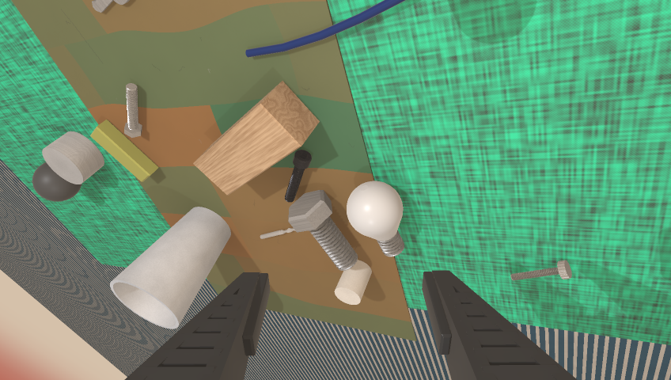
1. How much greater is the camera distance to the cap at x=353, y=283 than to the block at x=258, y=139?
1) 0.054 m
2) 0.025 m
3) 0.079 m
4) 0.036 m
3)
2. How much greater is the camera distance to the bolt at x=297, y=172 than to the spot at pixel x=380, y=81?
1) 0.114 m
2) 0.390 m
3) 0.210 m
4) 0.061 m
4)
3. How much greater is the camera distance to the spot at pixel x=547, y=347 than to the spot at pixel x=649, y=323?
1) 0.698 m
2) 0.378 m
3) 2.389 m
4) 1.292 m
4)
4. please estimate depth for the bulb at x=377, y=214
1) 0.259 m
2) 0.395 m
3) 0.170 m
1)
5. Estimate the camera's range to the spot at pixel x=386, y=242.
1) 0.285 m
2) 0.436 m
1)
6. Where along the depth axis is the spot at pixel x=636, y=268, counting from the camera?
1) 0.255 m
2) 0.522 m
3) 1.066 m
1)
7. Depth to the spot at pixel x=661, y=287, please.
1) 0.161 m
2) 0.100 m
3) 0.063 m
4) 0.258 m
4)
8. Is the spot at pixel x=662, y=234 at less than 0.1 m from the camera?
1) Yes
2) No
2)
